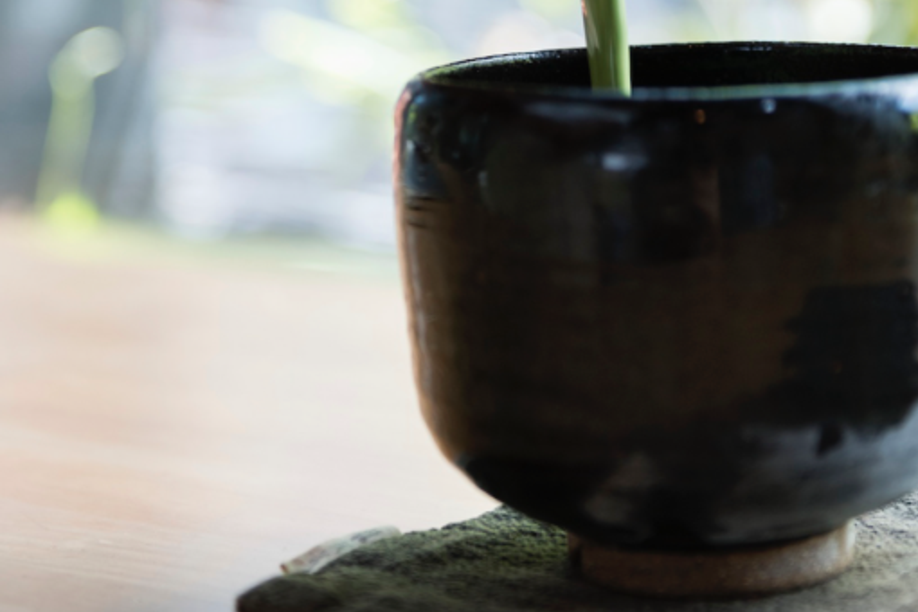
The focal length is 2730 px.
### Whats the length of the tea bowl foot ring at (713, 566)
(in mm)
51 mm

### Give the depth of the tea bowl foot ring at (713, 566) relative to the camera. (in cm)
50.6 cm

